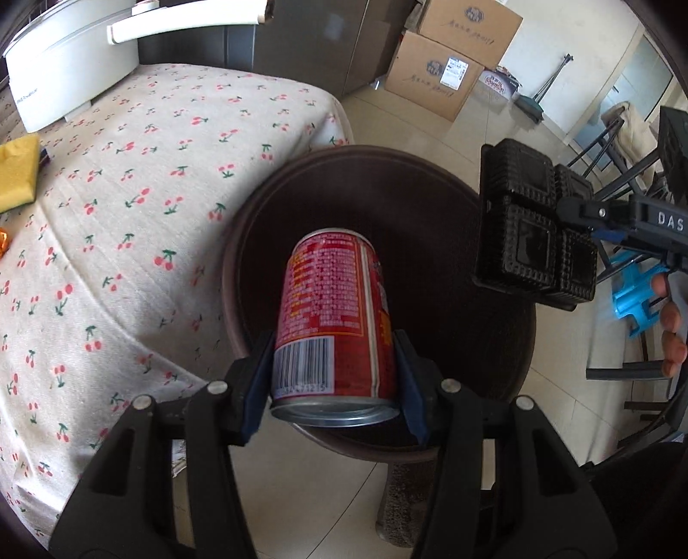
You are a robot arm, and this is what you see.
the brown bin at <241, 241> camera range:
16 cm
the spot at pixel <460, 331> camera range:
28 cm
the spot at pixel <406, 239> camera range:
31 cm
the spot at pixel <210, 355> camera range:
19 cm
